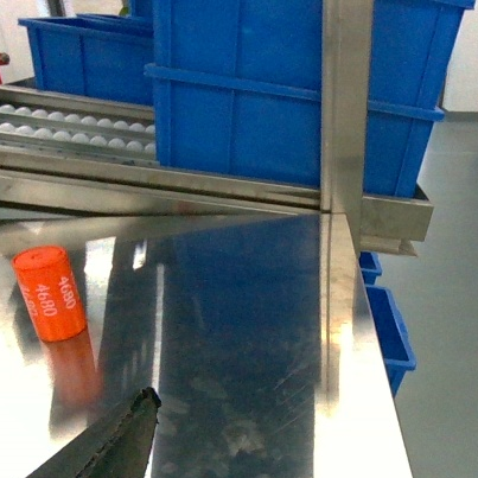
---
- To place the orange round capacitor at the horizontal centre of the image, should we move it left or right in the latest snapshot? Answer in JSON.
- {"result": "right"}
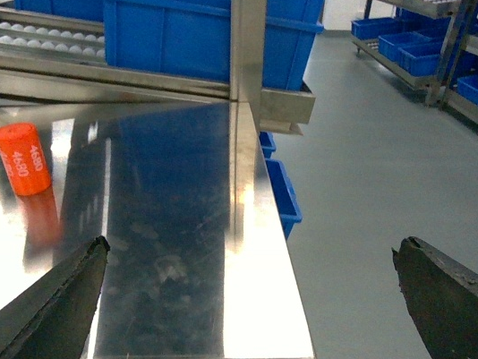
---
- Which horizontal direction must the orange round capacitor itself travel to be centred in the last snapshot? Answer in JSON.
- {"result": "right"}
